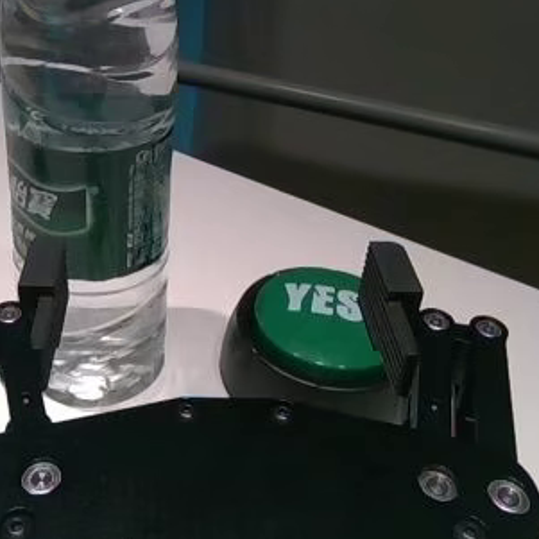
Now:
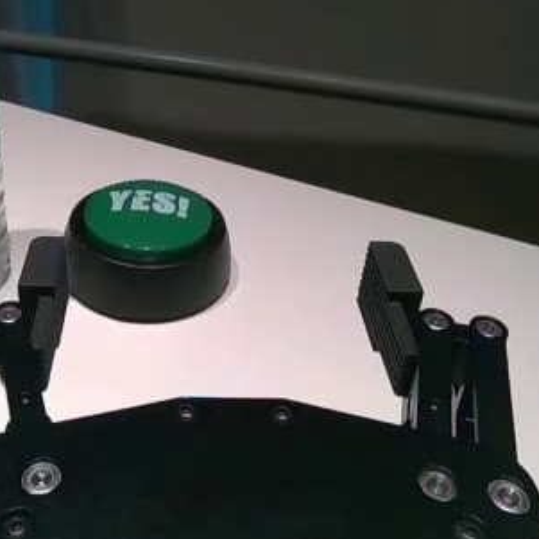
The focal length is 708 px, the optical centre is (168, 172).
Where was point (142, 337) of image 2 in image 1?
hidden
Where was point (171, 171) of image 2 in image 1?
[335, 249]
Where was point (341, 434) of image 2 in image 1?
on the gripper
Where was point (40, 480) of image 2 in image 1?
on the gripper
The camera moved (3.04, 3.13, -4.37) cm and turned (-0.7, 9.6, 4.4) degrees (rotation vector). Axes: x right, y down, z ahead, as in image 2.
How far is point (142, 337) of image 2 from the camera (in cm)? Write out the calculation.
Match in image 1: hidden, so can't triangulate
Depth ≈ 32.2 cm
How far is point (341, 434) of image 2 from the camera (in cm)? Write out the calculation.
Match in image 1: it moves with the camera, so can't triangulate
Depth ≈ 10.9 cm
